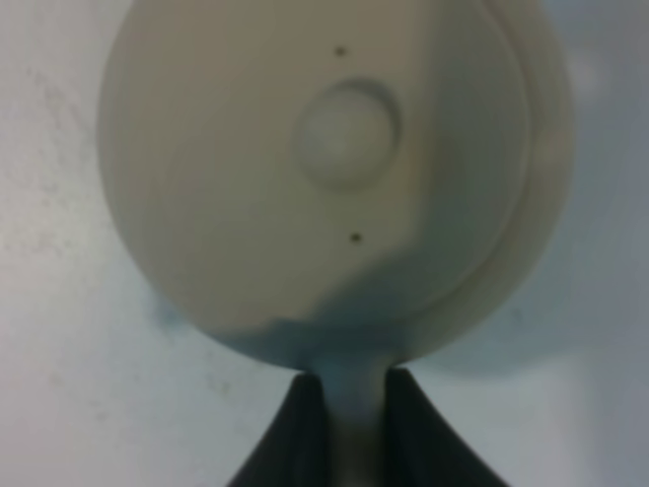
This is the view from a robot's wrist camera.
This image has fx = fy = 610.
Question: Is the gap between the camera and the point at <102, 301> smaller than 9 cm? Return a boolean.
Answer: False

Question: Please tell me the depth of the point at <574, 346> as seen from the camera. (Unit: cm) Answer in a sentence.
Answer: The camera sees the point at <574, 346> at a depth of 17.9 cm.

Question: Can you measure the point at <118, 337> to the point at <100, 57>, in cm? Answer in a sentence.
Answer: The 3D distance between the point at <118, 337> and the point at <100, 57> comes to 7.2 cm.

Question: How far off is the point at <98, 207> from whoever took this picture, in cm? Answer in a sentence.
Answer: In this image, the depth of the point at <98, 207> is roughly 15.8 cm.

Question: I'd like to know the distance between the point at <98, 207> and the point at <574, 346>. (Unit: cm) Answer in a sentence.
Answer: As the crow flies, the point at <98, 207> to the point at <574, 346> is 13.8 cm.

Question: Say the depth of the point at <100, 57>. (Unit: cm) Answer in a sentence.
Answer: The point at <100, 57> is at a depth of 14.9 cm.

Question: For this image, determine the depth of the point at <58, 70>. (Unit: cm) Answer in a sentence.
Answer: The point at <58, 70> sits 15.1 cm from the camera.

